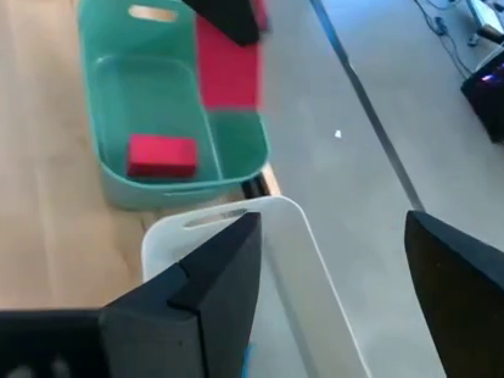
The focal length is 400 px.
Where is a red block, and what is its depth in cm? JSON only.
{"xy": [162, 156], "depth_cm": 35.7}
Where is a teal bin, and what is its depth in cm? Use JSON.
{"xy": [140, 65], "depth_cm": 43.1}
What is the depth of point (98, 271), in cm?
32.0
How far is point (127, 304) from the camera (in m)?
0.060
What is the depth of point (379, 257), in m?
1.618
